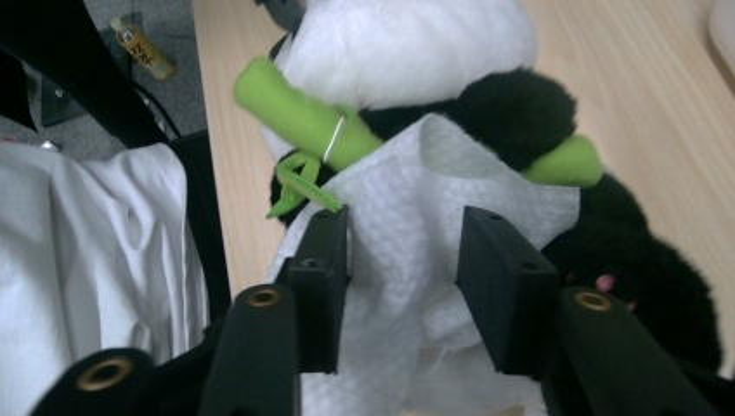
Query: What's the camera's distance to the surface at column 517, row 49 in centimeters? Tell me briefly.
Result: Looks like 15.8 cm.
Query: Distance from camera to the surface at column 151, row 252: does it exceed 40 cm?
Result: no
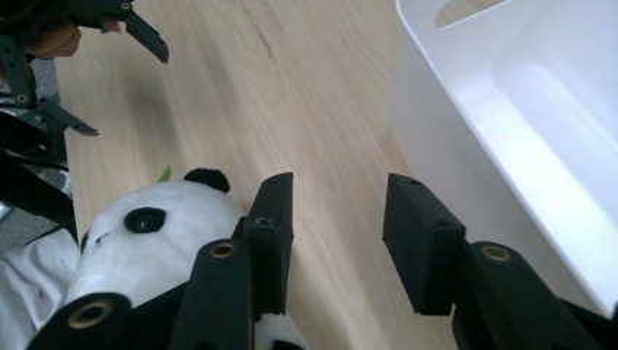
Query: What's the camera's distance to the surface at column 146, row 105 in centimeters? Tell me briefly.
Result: Looks like 36.9 cm.
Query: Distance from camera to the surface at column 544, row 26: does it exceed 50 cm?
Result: no
